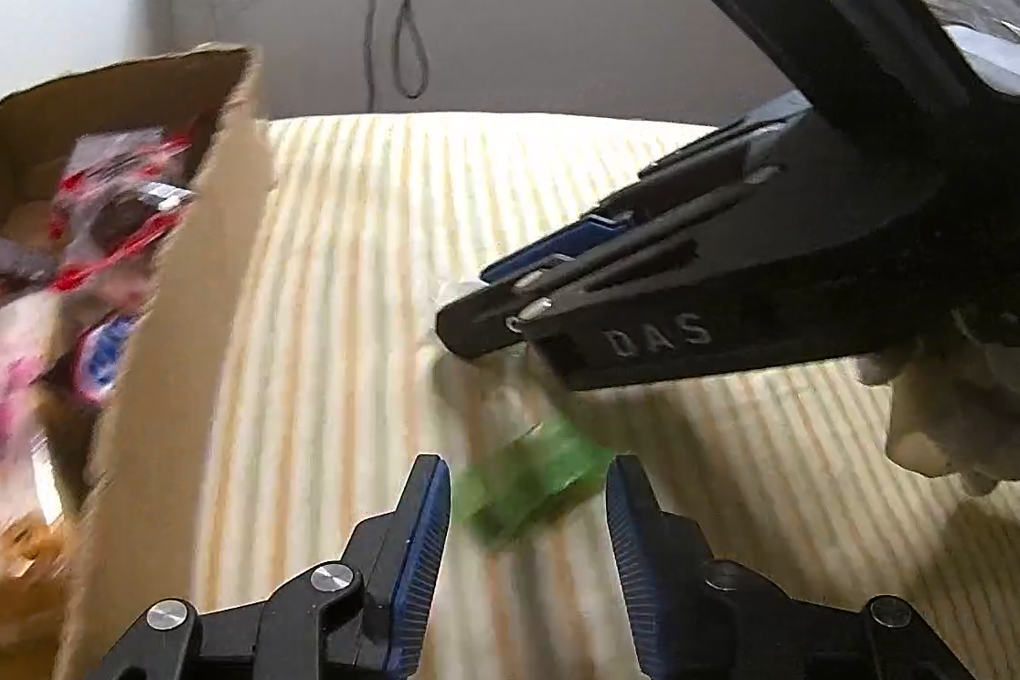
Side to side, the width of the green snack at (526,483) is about 2.5 cm.
